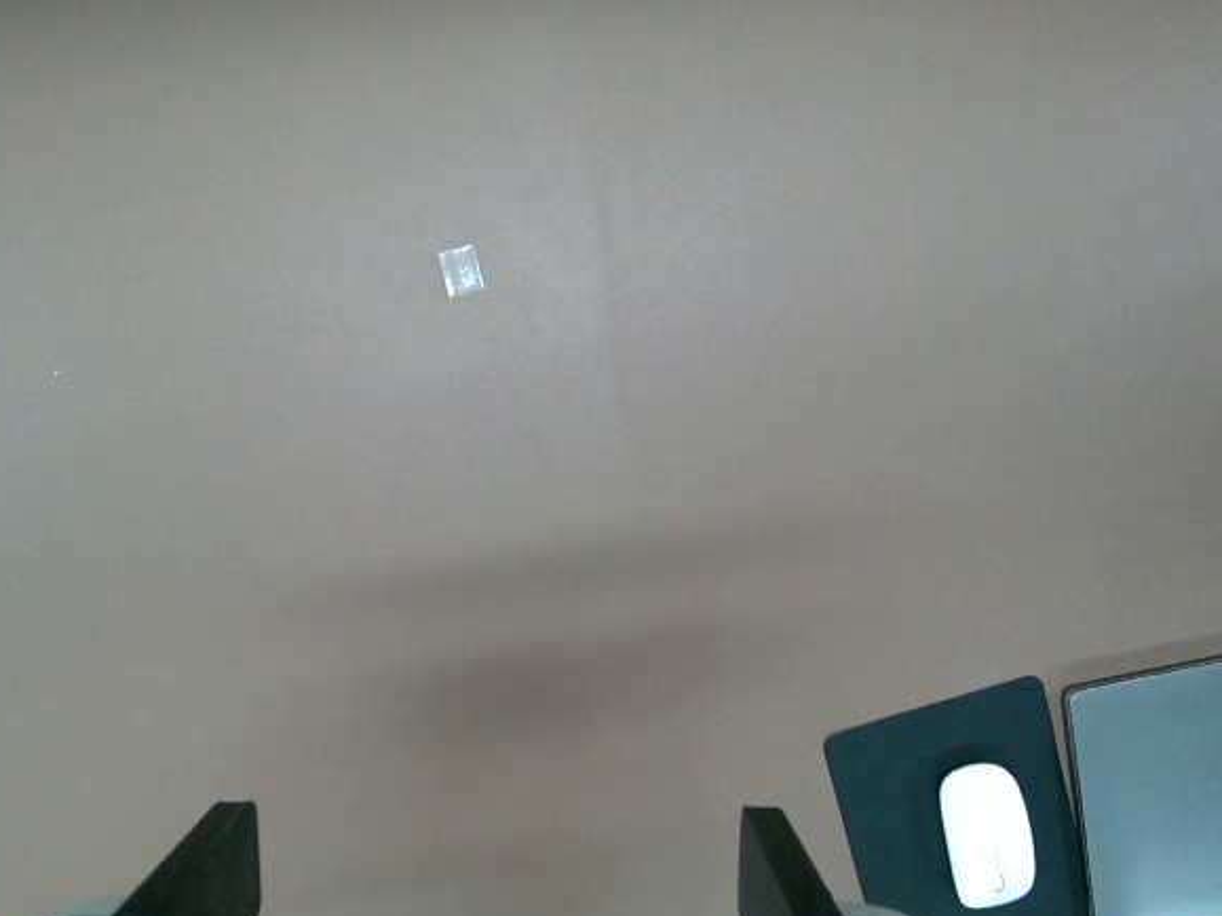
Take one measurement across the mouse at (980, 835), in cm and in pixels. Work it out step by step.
True size ≈ 5.9 cm
Endpoints: (947, 841), (1030, 828)
Size in the image = √((1030 - 947)² + (841 - 828)²) = 84 px
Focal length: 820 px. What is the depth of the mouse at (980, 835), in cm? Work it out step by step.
Depth = focal length × true size / size in the image = 820 × 5.9 / 84 = 57.6 cm
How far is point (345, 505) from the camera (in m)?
0.56
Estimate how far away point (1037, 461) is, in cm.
55.3
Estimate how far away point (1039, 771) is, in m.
0.59
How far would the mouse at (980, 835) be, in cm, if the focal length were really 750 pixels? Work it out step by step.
Depth = focal length × true size / size in the image = 750 × 5.9 / 84 = 52.7 cm
